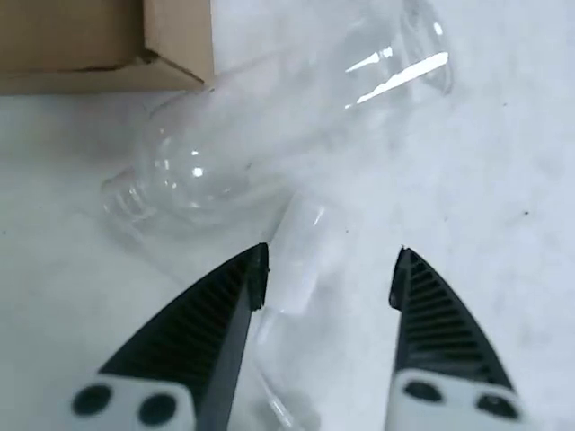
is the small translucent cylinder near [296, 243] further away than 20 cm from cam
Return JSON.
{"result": false}
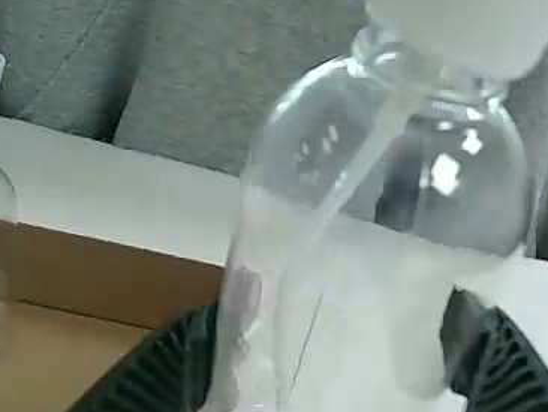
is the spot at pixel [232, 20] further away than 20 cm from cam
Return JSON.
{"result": true}
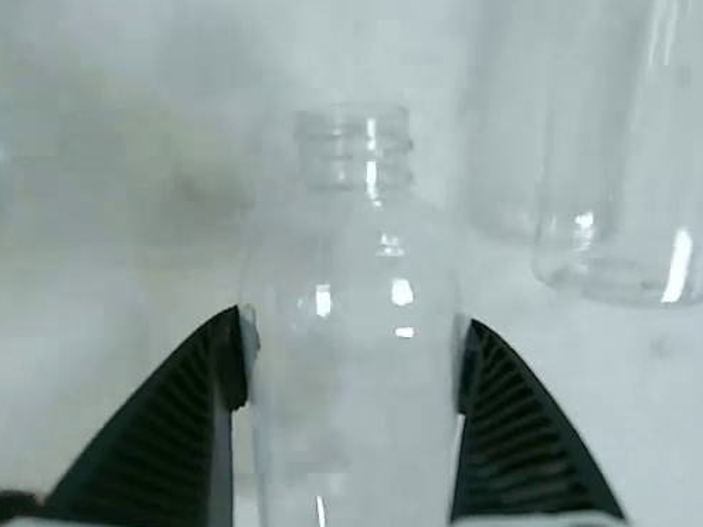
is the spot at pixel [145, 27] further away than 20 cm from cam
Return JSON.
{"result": false}
